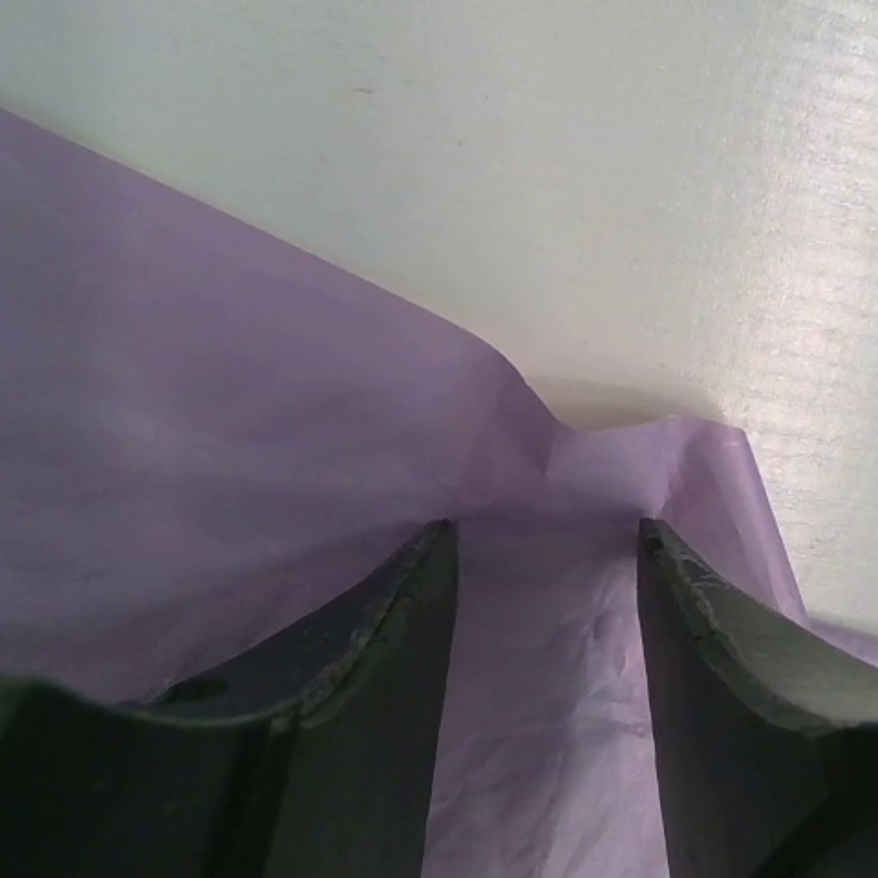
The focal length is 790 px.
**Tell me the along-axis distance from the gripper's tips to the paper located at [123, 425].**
0.3in

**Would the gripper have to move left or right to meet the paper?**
left

